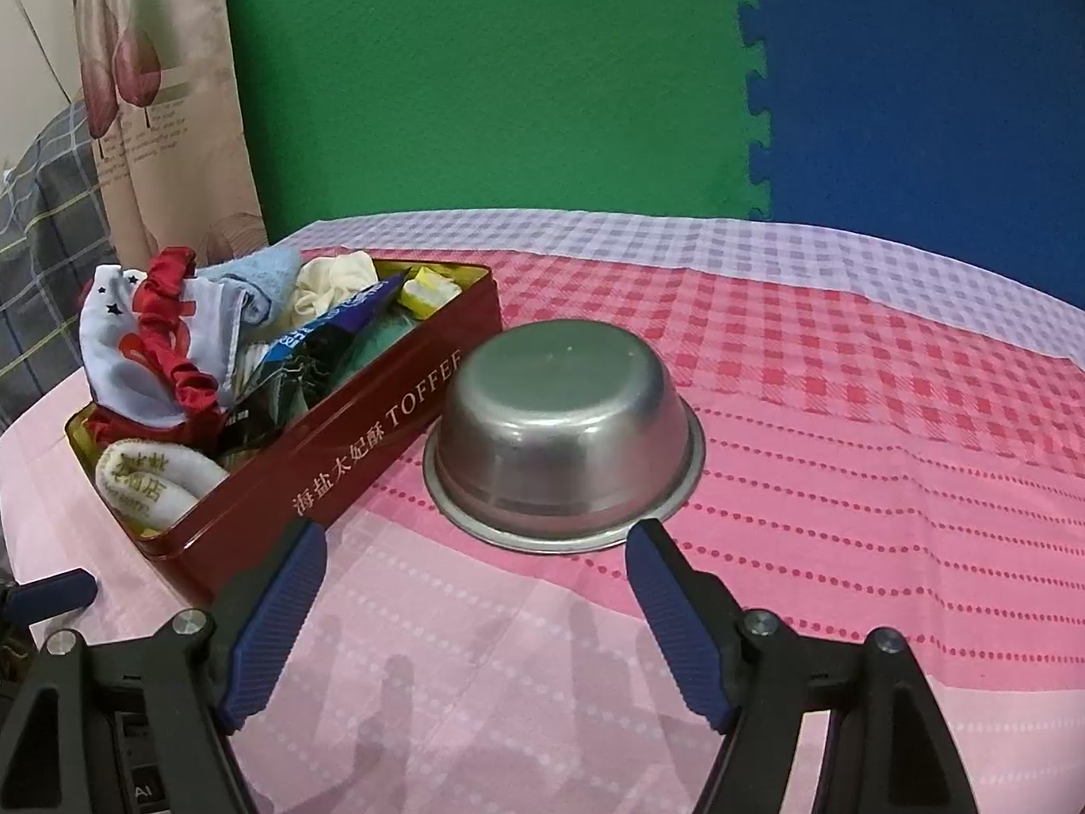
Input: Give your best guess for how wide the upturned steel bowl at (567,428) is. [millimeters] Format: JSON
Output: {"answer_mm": 111}
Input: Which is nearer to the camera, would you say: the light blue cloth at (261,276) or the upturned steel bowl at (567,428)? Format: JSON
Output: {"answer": "upturned steel bowl"}
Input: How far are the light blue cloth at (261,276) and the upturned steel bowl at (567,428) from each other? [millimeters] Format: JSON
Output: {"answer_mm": 186}
